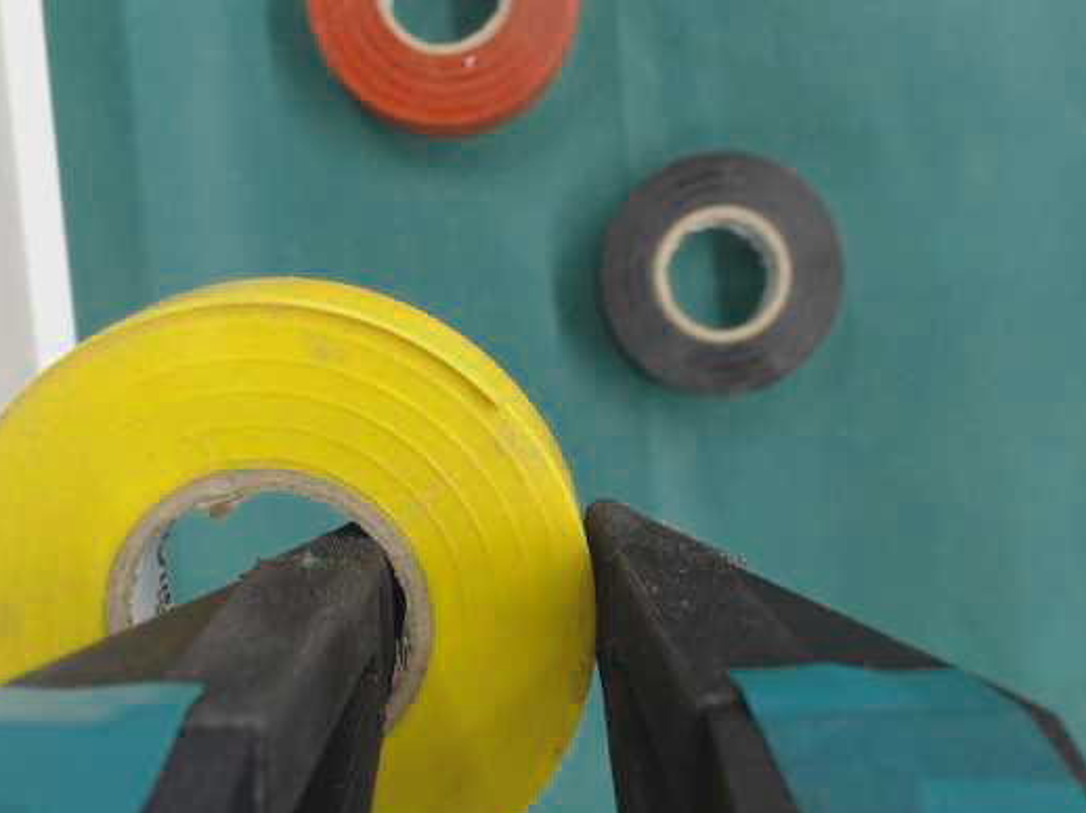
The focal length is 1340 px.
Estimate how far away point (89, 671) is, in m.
0.102
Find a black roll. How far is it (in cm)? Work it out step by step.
Pixel: (743, 193)
Edge pixels: (602, 273), (841, 273)
Size in the image = 841 - 602 = 239 px
Real size ~ 6.6 cm
Distance from the camera = focal length * real size / size in the image = 1340 * 6.6 / 239 = 37.0 cm
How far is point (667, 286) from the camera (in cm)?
37.0
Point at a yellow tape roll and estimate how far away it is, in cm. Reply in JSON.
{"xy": [334, 386], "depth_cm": 14.3}
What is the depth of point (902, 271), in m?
0.388
